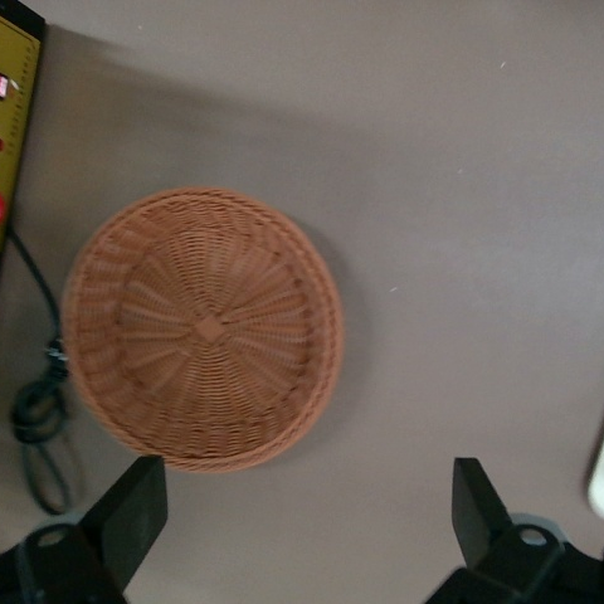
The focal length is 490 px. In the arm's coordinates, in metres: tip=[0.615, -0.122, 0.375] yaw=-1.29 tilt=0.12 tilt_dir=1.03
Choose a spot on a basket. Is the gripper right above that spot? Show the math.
Basket: pixel (200, 331)
Going straight down, the gripper lands at: (365, 329)
Gap right in the image ~ -0.179 m
Gap up in the image ~ 0.001 m
Image right, in the arm's axes = (cos(yaw), sin(yaw)) = (cos(-1.29), sin(-1.29)) = (0.277, -0.961)
Image up, in the arm's axes = (-sin(yaw), cos(yaw)) = (0.961, 0.277)
Move = gap right * image right + gap up * image up = -0.179 * (0.277, -0.961) + 0.001 * (0.961, 0.277) = (-0.049, 0.172) m
Goal = tip + move = (0.615, -0.122) + (-0.049, 0.172) = (0.566, 0.050) m
Distance to move = sqrt((-0.049)**2 + 0.172**2) = 0.179 m
Lined up (within 0.02 m)? 0.179 >= 0.02, so no
